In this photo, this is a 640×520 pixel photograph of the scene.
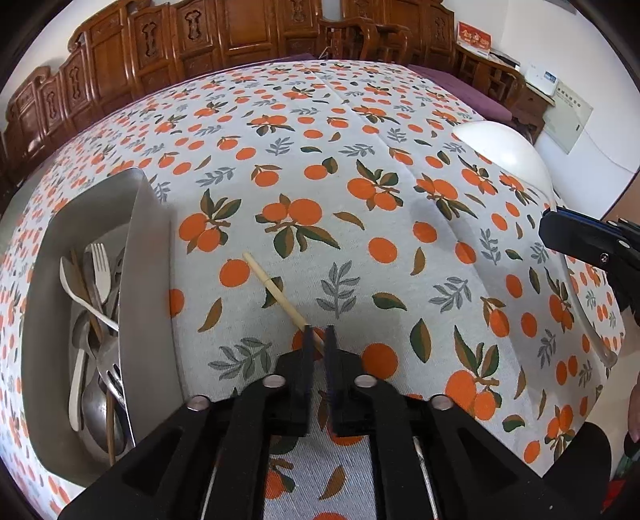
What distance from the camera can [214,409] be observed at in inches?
2.54

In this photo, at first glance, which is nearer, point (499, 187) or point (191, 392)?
point (191, 392)

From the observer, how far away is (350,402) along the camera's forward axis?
7.2cm

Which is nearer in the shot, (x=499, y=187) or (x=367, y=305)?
(x=367, y=305)

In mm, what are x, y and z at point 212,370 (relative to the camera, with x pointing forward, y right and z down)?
(124, -62, 57)

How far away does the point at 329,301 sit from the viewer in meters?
0.15

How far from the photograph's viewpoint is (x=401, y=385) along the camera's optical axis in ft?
0.40

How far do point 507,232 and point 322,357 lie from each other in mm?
206

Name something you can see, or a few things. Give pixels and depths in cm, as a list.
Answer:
- chopstick (274, 290): 15.0 cm
- orange-print tablecloth (360, 168): 21.1 cm
- utensil tray (149, 256): 12.5 cm

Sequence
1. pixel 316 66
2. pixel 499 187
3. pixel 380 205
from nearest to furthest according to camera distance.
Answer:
pixel 380 205 < pixel 499 187 < pixel 316 66

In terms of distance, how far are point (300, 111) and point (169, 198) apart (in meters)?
0.20

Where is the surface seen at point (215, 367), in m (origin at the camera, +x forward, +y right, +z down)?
(0.125, -0.060, 0.055)

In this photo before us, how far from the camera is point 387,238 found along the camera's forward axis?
0.17m

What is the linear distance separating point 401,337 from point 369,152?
18.3 cm

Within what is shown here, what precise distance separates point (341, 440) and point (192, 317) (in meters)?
0.11

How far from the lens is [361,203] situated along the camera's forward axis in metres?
0.19

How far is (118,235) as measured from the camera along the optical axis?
16.6 cm

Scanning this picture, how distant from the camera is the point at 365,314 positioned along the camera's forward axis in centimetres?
14.4
